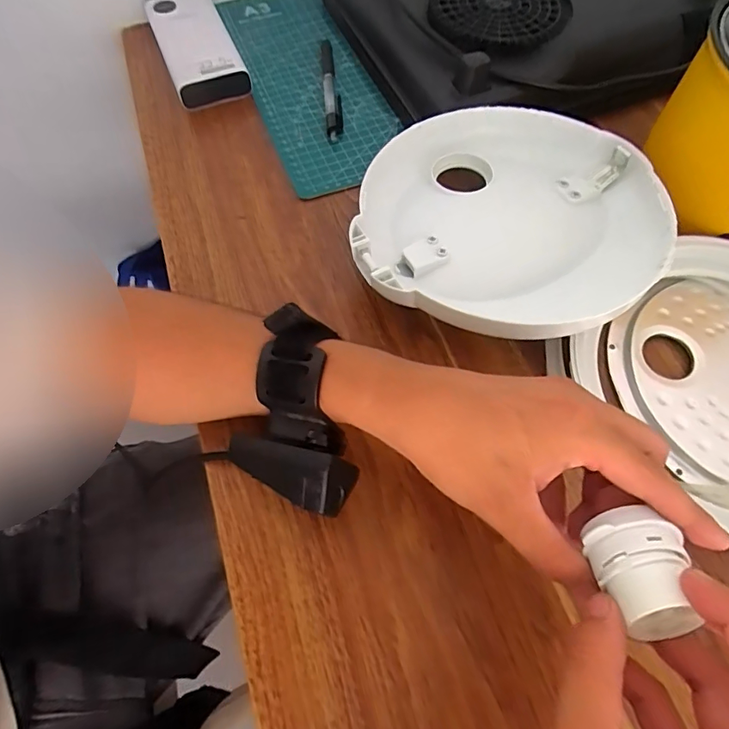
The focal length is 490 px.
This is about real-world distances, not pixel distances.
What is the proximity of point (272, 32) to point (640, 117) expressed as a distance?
37.6cm

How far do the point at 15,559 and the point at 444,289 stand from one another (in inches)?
15.95

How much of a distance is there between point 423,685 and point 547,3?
530 millimetres

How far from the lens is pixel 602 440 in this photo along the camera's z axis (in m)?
0.205

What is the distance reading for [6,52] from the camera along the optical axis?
607 millimetres

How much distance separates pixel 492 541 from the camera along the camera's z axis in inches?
11.48

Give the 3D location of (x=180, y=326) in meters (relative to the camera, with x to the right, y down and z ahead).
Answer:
(-0.104, -0.022, 0.274)

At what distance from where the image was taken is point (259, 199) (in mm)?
392

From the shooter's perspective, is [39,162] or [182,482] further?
[39,162]

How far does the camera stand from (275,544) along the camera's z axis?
291 millimetres

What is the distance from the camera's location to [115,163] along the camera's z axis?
2.328 feet

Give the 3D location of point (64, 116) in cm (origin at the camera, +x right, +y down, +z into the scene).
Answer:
(-42.5, -35.2, 66.8)

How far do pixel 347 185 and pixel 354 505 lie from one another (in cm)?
25.2

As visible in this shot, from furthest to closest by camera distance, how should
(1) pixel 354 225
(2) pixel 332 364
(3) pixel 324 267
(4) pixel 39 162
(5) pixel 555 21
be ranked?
1. (4) pixel 39 162
2. (5) pixel 555 21
3. (3) pixel 324 267
4. (1) pixel 354 225
5. (2) pixel 332 364

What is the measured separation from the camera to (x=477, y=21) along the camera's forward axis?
15.92 inches

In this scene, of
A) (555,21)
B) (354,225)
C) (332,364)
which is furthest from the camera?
(555,21)

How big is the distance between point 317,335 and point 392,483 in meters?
0.110

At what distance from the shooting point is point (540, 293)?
1.073 feet

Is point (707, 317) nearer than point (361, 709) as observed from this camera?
No

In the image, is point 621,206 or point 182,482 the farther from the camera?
point 182,482

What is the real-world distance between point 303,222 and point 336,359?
184mm

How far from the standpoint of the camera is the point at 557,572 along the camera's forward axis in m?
0.222

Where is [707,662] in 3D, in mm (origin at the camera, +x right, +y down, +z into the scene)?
(135, 116, 202)
